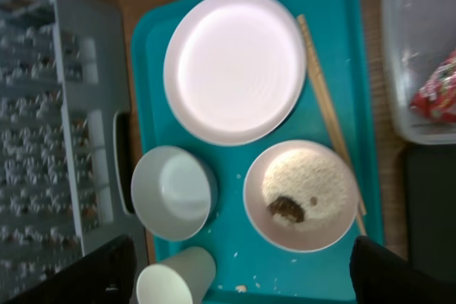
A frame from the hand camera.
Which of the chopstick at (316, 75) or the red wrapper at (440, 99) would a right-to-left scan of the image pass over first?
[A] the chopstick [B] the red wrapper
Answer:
B
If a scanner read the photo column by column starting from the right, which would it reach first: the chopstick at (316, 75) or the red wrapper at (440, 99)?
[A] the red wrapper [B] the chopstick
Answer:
A
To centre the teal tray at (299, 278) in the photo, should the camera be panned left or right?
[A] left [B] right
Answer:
B
